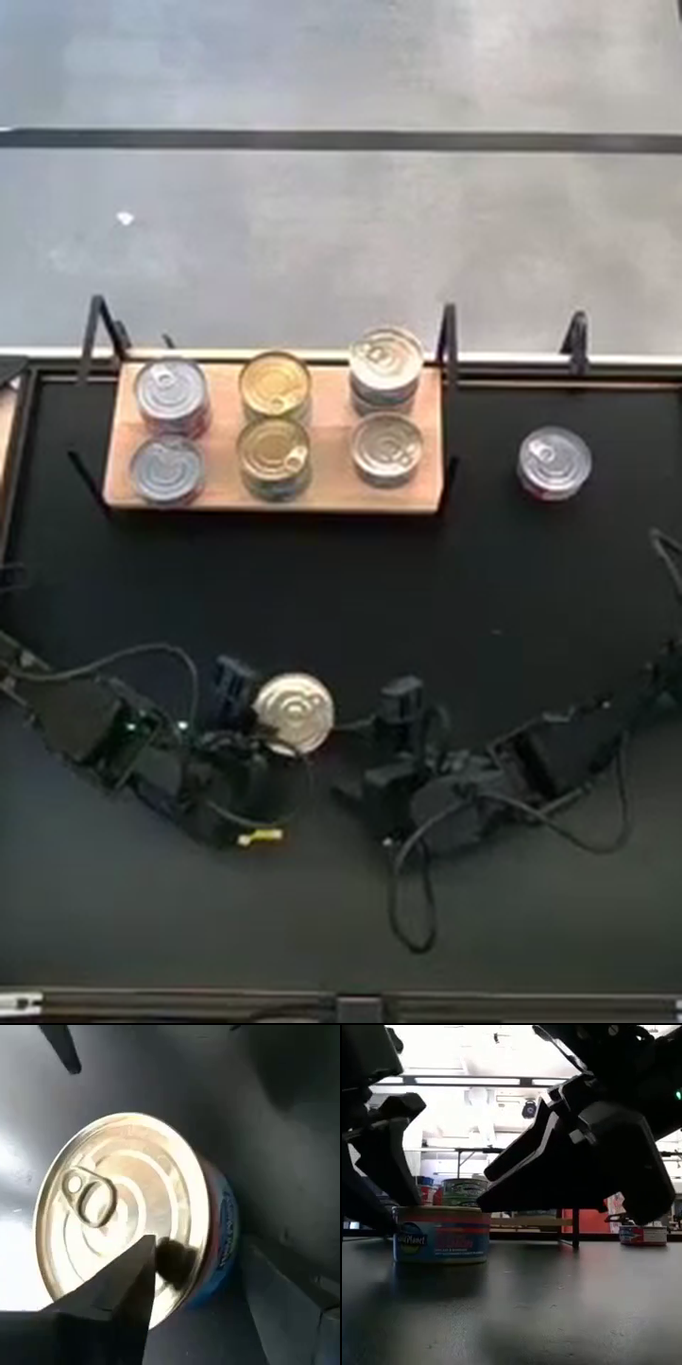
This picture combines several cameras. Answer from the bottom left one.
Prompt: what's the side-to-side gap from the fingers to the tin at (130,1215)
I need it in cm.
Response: 2.6 cm to the left, approximately.

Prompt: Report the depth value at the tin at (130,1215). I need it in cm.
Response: The depth is 10.9 cm.

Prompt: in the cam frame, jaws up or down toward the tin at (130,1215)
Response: Shift up, then it points at the tin at (130,1215).

